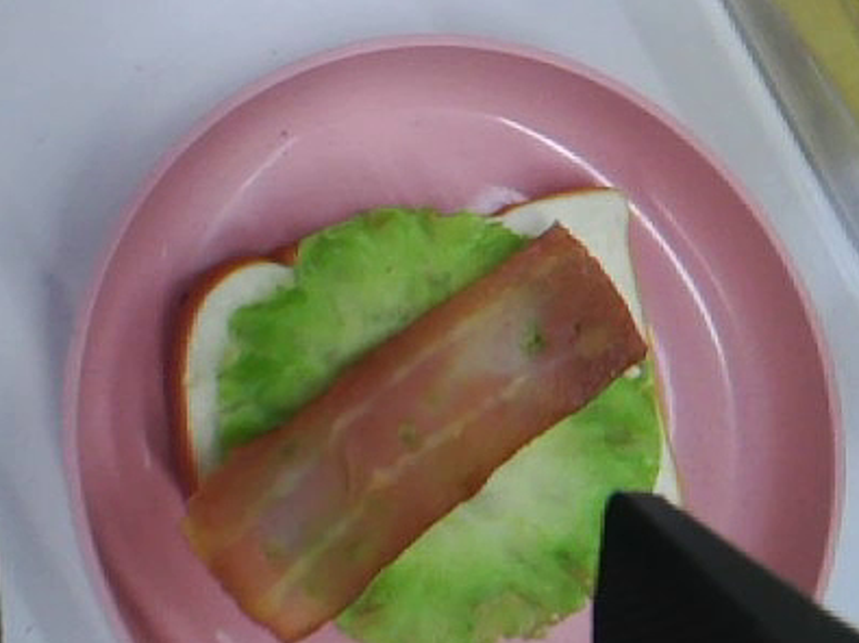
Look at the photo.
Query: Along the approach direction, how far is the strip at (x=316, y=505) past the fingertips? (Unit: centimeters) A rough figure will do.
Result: 12 cm.
